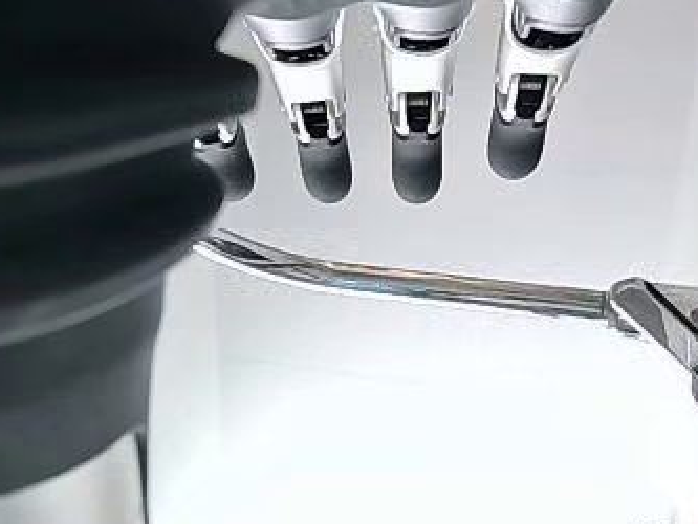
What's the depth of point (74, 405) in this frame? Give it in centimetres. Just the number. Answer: 6.4
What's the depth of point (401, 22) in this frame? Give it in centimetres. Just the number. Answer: 13.5
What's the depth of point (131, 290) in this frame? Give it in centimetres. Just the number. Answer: 6.2
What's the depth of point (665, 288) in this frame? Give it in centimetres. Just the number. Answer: 38.2
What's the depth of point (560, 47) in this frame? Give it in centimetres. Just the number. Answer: 14.5
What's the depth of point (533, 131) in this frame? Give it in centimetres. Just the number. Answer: 18.6
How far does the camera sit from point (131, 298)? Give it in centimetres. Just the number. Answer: 6.3
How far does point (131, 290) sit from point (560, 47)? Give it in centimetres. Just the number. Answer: 11.8
